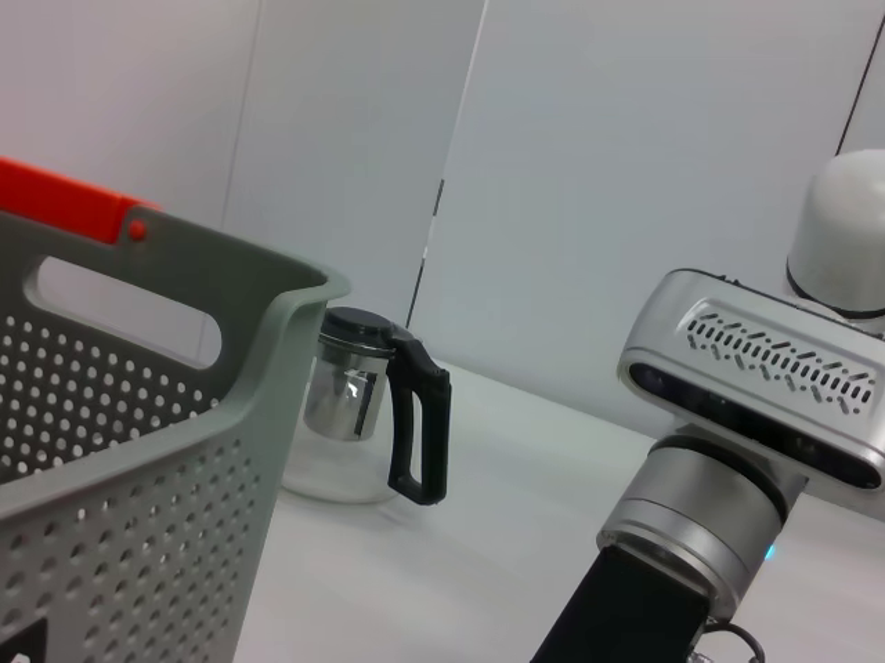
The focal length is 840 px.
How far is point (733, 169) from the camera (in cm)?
85.6
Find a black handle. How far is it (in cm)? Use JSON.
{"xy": [412, 373], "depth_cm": 54.2}
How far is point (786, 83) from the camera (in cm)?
82.5
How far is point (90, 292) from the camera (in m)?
0.550
